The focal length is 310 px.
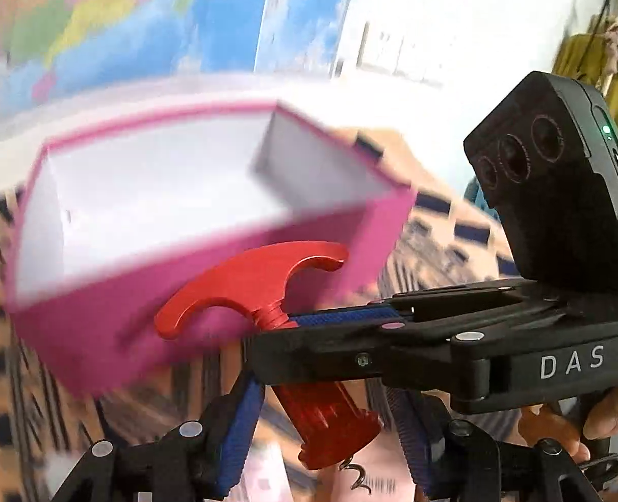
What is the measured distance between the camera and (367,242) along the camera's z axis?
0.860ft

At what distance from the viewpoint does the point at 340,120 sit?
1.694ft

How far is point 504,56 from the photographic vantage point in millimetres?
613

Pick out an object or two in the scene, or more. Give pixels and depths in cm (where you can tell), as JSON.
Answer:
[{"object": "dark metal spiral", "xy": [355, 478], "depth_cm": 14.5}, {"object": "open pink box", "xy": [202, 312]}]

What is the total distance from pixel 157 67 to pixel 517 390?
433 millimetres

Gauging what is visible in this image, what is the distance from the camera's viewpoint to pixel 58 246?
9.36 inches

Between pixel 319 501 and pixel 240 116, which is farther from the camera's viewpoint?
pixel 240 116

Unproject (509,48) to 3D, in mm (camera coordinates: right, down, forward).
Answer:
(530, -585, 600)

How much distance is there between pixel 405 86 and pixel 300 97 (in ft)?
0.76

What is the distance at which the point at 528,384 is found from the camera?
5.6 cm

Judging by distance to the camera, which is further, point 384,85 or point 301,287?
point 384,85

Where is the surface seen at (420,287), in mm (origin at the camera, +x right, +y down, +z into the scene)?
(118, 37, 315)

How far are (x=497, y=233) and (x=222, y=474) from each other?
501mm

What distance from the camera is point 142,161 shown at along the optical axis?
0.33 meters

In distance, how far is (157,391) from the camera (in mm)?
187

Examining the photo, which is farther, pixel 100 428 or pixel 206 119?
pixel 206 119

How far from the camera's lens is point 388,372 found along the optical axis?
0.08 m

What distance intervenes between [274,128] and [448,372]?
40.2 cm
